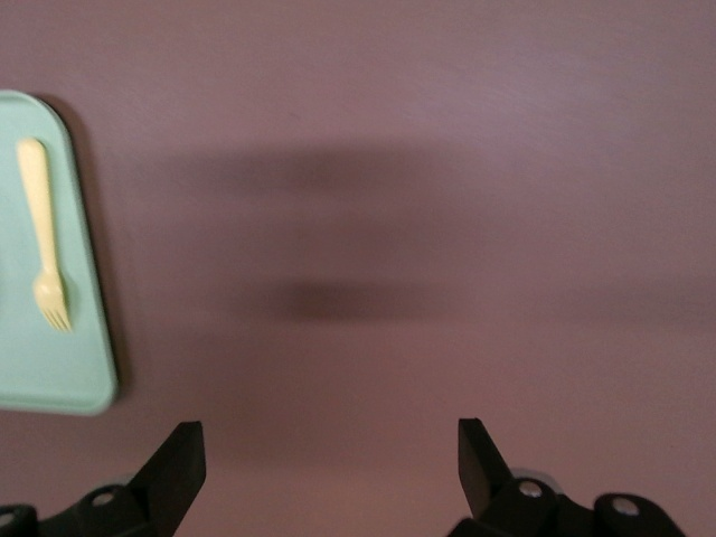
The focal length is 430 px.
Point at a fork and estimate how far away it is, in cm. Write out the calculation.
Pixel: (48, 290)
Edge pixels: (28, 139), (55, 328)
Span in pixels = √((55 − 28)² + (328 − 139)²) = 191 px
True span ≈ 15.6 cm
Distance from the camera = focal length × true span / span in pixels = 430 × 15.6 / 191 = 35.1 cm
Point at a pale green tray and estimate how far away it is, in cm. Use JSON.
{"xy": [53, 371], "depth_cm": 38.6}
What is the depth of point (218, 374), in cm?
36.6
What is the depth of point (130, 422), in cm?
39.6
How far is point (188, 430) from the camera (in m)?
0.14
